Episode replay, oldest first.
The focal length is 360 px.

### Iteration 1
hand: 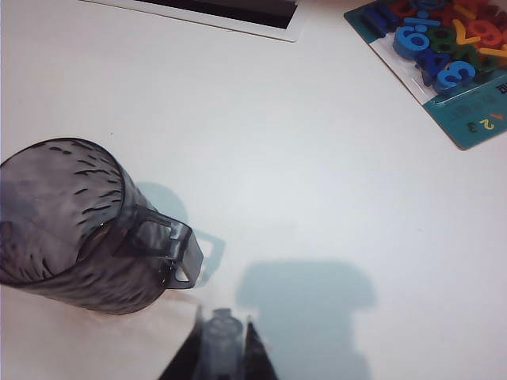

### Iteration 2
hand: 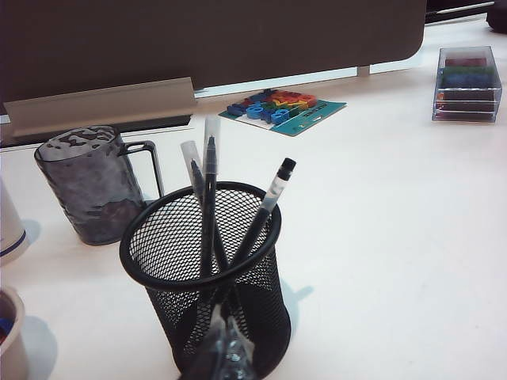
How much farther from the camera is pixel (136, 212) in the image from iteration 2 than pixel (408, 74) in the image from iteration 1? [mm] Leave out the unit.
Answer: 55
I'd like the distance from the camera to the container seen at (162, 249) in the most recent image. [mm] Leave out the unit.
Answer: 234
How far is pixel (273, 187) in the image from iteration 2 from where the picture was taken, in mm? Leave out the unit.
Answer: 198
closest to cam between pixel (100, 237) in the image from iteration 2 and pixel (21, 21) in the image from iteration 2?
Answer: pixel (100, 237) in the image from iteration 2
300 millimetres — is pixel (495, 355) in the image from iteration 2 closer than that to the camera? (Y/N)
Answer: Y.
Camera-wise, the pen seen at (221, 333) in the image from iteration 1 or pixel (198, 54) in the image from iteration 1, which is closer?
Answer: pen seen at (221, 333) in the image from iteration 1
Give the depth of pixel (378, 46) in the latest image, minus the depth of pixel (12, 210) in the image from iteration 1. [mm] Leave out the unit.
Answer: 466
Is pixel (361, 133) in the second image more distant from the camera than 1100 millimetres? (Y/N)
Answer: N.
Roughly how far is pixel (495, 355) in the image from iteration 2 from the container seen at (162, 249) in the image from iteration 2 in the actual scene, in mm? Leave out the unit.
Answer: 214
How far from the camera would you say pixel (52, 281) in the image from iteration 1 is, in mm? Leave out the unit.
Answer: 156
